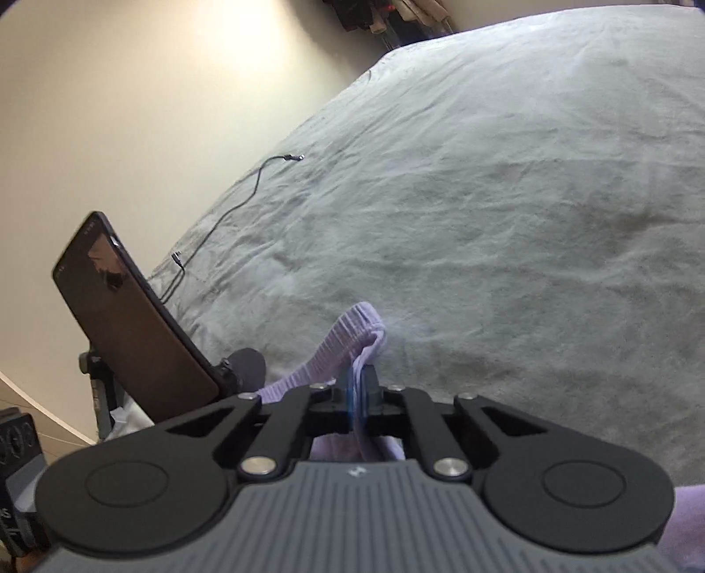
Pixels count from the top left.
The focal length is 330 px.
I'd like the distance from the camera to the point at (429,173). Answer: 30.6 centimeters.
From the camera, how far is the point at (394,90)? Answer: That's 70.2 centimeters.
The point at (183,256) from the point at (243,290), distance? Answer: Straight line: 42.9 centimeters.
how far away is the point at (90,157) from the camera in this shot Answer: Roughly 100.0 centimeters from the viewpoint.
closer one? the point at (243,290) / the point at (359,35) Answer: The point at (243,290) is in front.
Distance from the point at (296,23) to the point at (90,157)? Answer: About 146.7 centimeters apart.
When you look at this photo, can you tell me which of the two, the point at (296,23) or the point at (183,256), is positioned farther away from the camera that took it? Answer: I think the point at (296,23).
